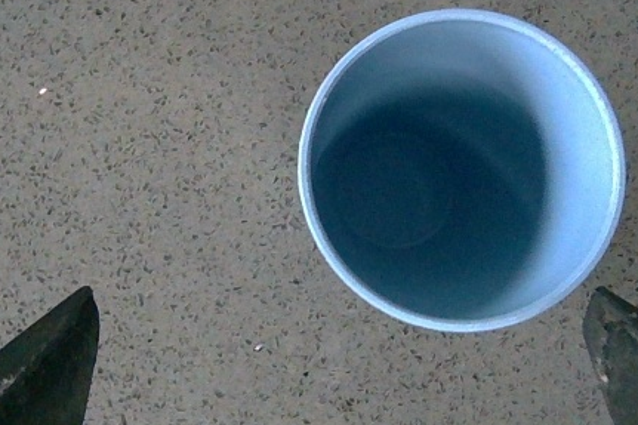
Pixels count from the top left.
will need to grip the blue cup @ (461, 216), how wide is it
1: 17 cm
2: 8 cm
3: 2 cm
4: 4 cm
Answer: 2
Camera distance of the blue cup @ (461, 216)?
1: 24 cm
2: 12 cm
3: 3 cm
4: 6 cm
Answer: 1
